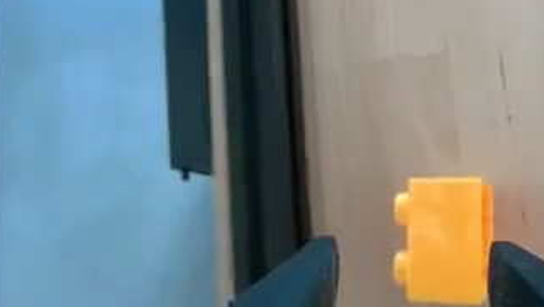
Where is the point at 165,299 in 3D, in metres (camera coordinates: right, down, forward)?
(-0.215, 0.303, 1.180)

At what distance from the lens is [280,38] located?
0.639ft

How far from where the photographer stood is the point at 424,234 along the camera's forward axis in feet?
0.443

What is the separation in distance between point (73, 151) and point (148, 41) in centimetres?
31.0

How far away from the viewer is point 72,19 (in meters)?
1.429

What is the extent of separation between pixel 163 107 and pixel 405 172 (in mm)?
1131

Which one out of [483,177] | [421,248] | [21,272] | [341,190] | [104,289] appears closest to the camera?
[421,248]

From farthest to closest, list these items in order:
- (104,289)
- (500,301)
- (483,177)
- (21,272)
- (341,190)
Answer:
(21,272) → (104,289) → (341,190) → (483,177) → (500,301)

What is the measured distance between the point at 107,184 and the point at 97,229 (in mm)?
104

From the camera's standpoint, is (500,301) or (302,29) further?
(302,29)

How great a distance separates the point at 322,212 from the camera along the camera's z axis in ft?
0.597

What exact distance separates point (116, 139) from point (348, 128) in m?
1.184

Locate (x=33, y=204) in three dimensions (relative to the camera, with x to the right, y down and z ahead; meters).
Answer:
(-0.550, 0.121, 1.389)

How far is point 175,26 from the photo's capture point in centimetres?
66.8

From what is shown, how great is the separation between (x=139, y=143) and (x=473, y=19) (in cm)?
116.1

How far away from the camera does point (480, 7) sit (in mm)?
168

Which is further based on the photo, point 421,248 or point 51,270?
point 51,270

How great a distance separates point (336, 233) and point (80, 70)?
1.314 m

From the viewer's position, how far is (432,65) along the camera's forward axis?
0.172 meters

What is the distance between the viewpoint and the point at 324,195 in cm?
18.3

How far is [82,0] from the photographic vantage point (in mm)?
1424

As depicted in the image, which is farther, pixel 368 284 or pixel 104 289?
pixel 104 289

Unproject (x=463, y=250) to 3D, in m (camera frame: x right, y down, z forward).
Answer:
(0.048, 0.024, 0.130)
